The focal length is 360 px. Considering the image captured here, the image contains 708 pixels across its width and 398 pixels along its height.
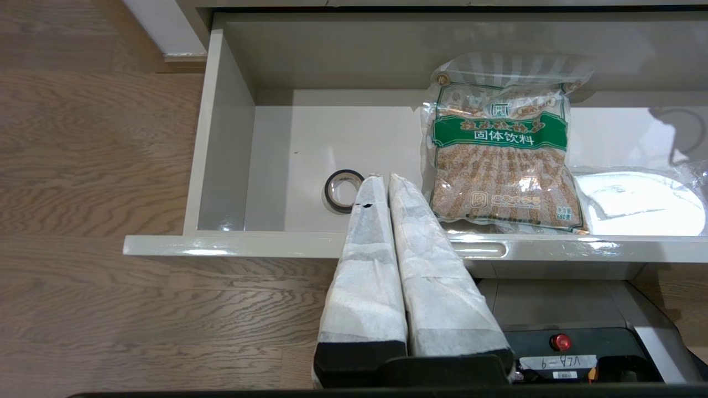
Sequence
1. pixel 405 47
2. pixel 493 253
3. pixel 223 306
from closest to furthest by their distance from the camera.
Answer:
pixel 493 253
pixel 405 47
pixel 223 306

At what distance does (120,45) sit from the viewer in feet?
3.642

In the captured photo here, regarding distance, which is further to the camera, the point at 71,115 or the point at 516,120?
the point at 71,115

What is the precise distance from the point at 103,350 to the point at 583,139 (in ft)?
3.680

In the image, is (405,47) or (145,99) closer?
(405,47)

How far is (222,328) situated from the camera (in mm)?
887

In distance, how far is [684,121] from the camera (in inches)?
22.15

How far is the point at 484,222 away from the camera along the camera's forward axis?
48.9 centimetres

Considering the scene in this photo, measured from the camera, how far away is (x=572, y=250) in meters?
0.321

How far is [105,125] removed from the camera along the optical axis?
1.041 metres

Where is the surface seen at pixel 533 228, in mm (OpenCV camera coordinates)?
(236, 33, 471)

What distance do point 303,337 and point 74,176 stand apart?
77.4cm

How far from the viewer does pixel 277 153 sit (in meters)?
0.576

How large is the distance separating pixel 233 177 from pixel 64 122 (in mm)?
880

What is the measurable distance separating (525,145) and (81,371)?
1.088 meters

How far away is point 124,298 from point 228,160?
0.666 meters

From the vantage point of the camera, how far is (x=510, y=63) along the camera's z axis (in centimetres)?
50.5

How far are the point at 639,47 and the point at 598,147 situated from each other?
0.146m

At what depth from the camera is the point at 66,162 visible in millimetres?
1018

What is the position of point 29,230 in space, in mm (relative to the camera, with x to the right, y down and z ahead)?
(-862, 72, 975)

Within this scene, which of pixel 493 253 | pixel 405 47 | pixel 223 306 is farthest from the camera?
pixel 223 306

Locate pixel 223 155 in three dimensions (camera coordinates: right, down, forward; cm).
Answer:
(-16.4, -6.2, 46.5)
